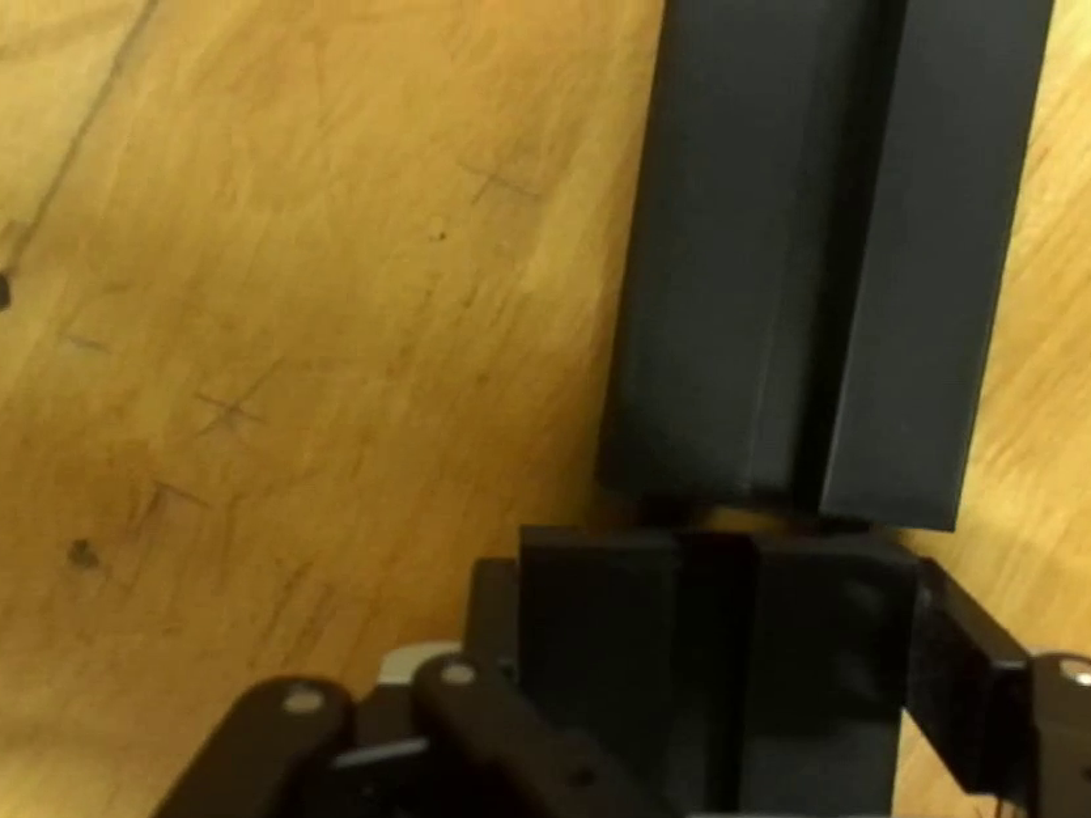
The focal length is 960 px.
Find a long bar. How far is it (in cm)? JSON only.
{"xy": [734, 263], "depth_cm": 17.0}
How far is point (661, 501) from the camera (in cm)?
17.9
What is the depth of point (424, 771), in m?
0.11
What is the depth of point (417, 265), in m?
0.17
